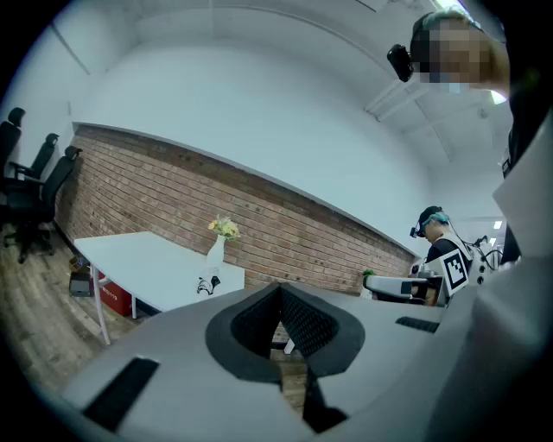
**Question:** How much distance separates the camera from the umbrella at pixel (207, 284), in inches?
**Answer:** approximately 17.9 in

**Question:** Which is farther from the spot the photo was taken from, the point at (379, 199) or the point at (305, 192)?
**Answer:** the point at (379, 199)

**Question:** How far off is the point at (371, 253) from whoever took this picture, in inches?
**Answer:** approximately 48.5 in

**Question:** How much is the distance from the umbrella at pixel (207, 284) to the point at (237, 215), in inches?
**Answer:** approximately 21.3 in

